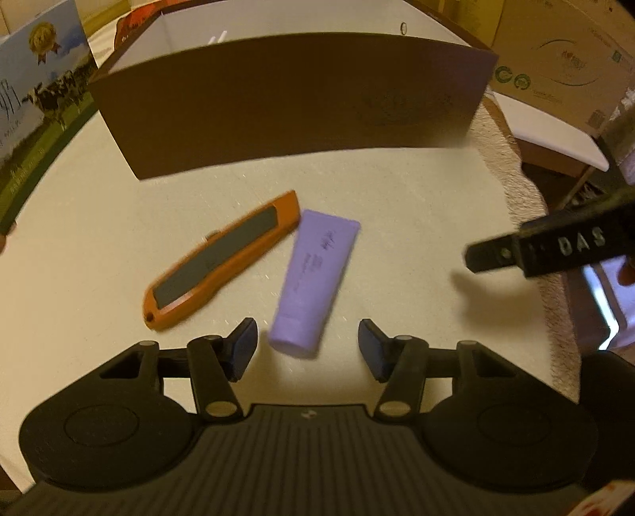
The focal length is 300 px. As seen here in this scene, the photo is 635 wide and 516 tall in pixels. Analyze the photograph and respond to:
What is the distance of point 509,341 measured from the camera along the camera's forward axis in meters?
0.178

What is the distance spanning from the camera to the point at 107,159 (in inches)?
10.65

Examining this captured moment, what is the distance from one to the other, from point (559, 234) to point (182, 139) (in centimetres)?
26.3

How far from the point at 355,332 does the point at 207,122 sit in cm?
19.4

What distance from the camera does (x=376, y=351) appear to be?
0.113 meters

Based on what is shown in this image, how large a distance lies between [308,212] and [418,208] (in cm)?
9.4

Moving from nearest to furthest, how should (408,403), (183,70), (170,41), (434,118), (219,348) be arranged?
(408,403), (219,348), (183,70), (434,118), (170,41)

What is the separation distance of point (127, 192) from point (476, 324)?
32.4 cm

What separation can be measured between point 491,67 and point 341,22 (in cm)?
25.5

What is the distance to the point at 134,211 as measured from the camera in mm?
234

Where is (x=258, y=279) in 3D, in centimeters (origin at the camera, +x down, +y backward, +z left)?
(1.9, -20.4, 3.5)

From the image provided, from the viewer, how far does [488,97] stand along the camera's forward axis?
33.4 centimetres

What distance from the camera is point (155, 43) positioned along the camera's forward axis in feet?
0.871

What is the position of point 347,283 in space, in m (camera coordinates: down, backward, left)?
(0.021, -0.203, -0.027)

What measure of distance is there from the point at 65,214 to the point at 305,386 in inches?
11.50

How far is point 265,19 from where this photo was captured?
31.7 cm

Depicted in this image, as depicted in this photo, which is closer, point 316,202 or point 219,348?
point 219,348

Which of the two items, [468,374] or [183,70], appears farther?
[183,70]

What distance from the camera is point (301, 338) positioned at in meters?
0.144

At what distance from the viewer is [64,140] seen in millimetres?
287

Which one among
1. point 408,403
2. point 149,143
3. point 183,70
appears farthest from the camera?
point 149,143

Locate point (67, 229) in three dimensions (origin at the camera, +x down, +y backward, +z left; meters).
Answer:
(-0.023, -0.226, 0.243)

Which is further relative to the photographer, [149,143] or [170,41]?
[170,41]
